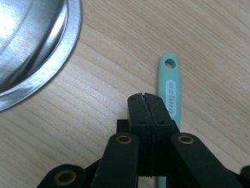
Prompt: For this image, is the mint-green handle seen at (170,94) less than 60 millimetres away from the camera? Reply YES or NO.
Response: NO.

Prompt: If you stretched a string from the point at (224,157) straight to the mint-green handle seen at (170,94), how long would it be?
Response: 53 millimetres.

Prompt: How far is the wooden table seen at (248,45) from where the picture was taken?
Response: 146 millimetres.

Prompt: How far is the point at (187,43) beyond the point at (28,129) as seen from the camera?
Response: 29 millimetres.

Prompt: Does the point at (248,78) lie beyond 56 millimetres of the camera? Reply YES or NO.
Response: YES.

